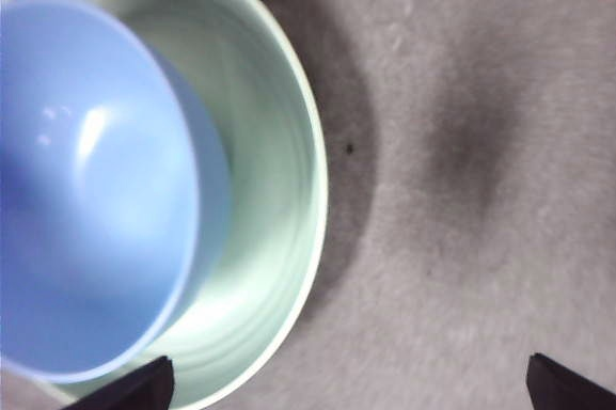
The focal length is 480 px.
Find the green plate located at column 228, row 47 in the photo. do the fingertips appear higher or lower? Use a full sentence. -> The fingertips are lower in the photo.
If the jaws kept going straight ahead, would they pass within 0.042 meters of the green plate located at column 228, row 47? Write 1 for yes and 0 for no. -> 0
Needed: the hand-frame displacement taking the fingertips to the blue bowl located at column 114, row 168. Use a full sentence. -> Seen from the gripper's frame, the fingertips reach the blue bowl by moving 0.112 meters to the left, 0.028 meters up and 0.124 meters forward.
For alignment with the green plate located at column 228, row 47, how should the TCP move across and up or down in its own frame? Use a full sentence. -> The in-plane displacement from the gripper axis to the green plate located at column 228, row 47 amounts to 0.053 meters to the left and 0.080 meters up.
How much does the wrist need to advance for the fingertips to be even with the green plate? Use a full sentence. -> Moving straight along its axis, the tool tip reaches the level of the green plate after 0.122 meters.
